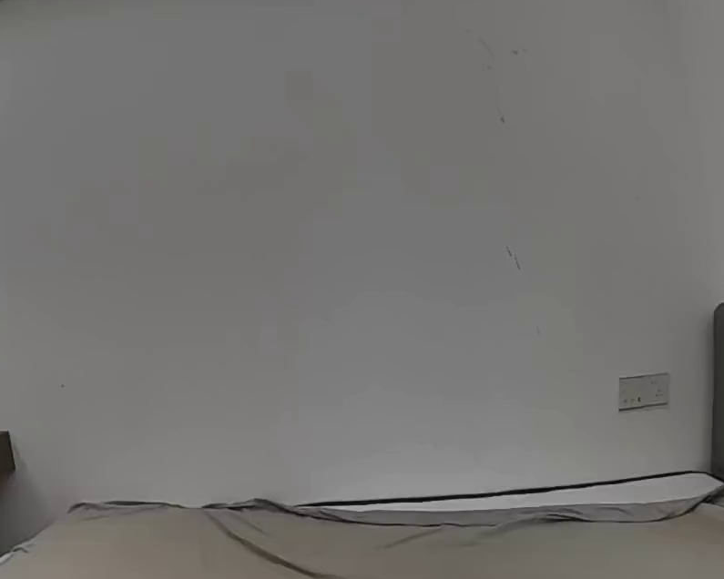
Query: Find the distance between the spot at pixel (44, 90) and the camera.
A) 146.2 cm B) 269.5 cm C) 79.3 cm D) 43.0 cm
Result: A
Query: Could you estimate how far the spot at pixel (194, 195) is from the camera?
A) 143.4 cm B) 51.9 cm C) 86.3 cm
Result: A
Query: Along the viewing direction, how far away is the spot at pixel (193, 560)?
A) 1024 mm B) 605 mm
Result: A
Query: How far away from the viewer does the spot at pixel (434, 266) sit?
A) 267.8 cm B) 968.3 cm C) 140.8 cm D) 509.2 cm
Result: C
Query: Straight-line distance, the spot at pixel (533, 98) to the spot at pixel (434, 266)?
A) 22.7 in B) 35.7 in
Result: A
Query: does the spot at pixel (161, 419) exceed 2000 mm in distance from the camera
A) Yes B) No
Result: B
